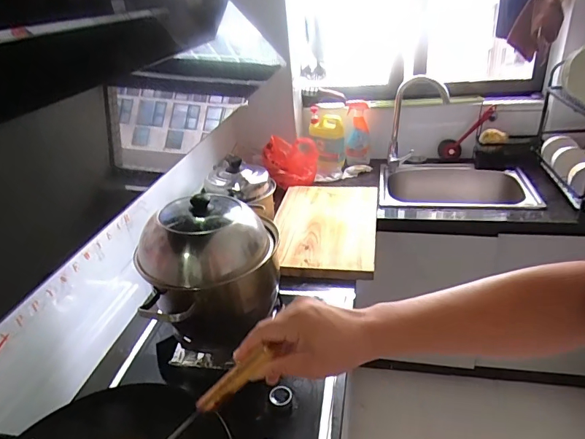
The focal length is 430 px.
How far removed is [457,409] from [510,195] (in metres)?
0.878

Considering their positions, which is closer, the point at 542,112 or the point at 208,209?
the point at 208,209

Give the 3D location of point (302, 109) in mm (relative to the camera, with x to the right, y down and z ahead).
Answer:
(40, -446, 1732)

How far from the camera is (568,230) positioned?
1367 mm

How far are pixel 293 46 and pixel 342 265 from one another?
32.43 inches

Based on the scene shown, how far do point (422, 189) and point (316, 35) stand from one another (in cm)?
81.2

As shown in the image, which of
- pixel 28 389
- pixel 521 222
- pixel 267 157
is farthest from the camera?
pixel 267 157

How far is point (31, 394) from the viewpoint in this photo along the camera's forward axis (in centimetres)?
72.5

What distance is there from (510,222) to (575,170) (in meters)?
0.281

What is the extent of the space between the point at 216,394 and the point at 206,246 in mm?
341

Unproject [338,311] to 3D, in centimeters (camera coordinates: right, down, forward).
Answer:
(4.7, 9.4, 43.8)

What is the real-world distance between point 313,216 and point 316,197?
0.157 meters

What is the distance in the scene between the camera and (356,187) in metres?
1.539

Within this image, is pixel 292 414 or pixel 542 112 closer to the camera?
pixel 292 414

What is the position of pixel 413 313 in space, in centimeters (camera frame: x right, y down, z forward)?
(12.3, 9.7, 43.8)

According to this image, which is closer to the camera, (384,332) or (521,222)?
(384,332)

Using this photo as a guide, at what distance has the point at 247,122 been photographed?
1.718 metres

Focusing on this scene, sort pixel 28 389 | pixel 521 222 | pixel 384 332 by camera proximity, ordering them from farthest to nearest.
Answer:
1. pixel 521 222
2. pixel 28 389
3. pixel 384 332

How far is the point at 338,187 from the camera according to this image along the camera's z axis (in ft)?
5.179

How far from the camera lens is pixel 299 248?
1.236m

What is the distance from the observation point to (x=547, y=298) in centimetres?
42.5

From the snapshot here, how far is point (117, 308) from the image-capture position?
3.361ft

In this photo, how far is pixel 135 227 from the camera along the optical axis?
1068mm
